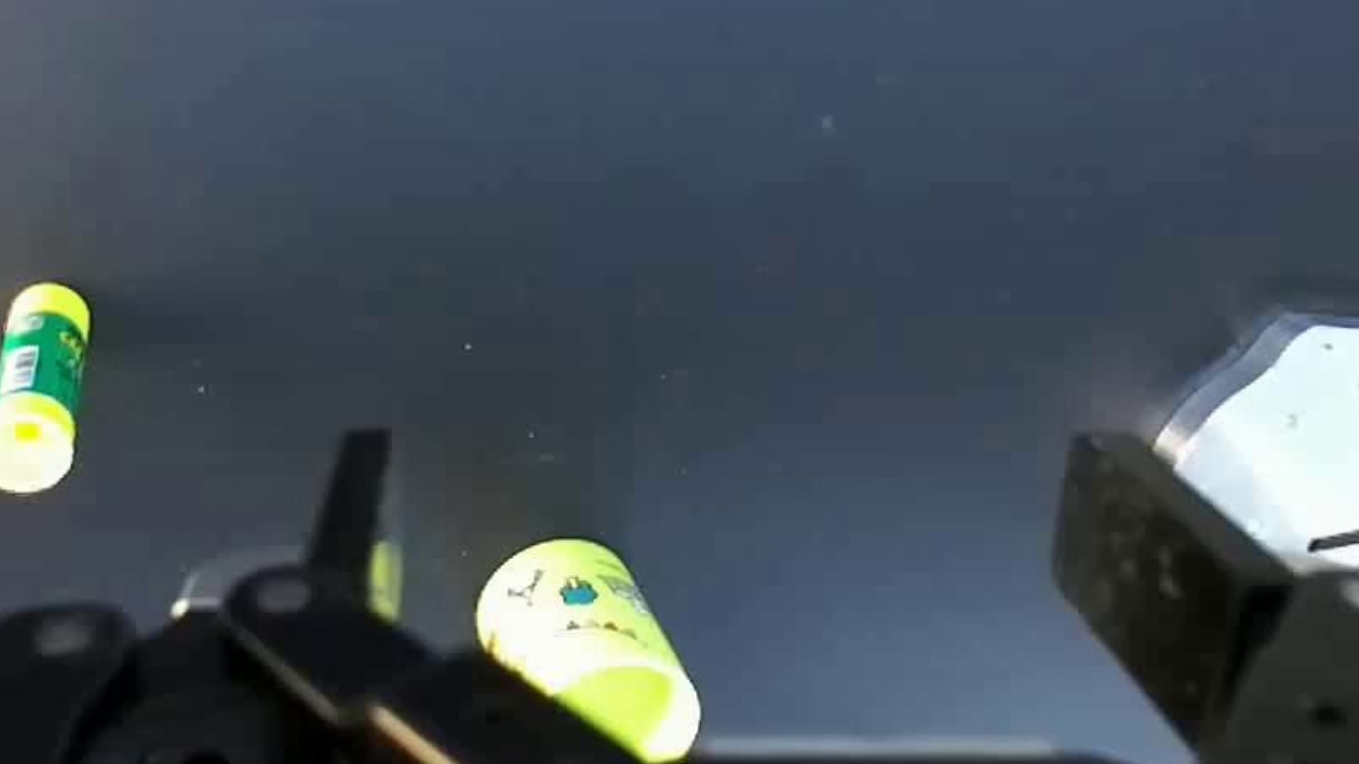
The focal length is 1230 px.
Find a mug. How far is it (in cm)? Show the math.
Location: (577, 616)
Edges: (498, 567), (700, 706)
Size in pixels = sqrt((700 - 498)^2 + (706 - 567)^2) = 245 px
Real size ≈ 11.8 cm
Depth = focal length * real size / size in pixels = 1230 * 11.8 / 245 = 59.2 cm
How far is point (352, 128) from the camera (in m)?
0.51
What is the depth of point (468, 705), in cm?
9.2
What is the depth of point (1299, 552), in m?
0.77
